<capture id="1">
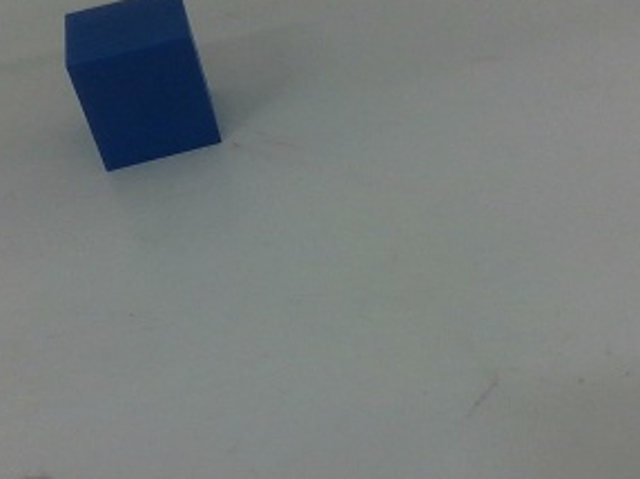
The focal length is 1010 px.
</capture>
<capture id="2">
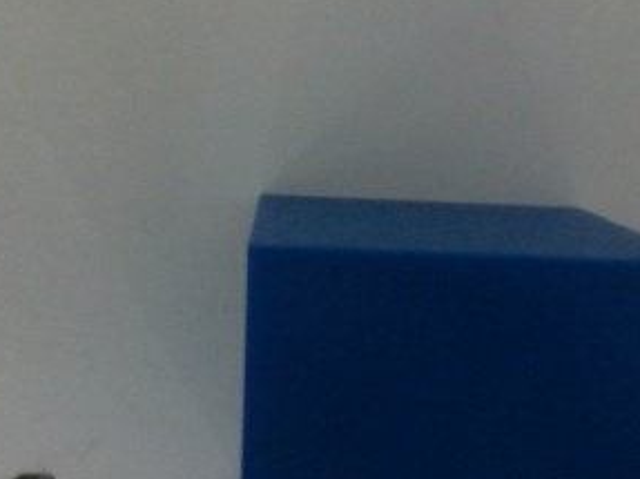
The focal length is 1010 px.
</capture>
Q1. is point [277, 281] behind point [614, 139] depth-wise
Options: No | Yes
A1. No

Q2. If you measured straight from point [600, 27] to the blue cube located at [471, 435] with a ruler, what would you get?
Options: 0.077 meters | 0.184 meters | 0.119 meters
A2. 0.077 meters

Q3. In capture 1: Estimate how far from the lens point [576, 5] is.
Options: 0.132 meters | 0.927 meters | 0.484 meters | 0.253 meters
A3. 0.484 meters

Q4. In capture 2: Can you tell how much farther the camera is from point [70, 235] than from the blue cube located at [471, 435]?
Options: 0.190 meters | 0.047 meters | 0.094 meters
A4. 0.047 meters

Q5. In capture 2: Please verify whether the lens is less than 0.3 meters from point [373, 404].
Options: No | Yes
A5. Yes

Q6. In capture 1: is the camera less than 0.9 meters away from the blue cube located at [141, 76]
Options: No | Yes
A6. Yes

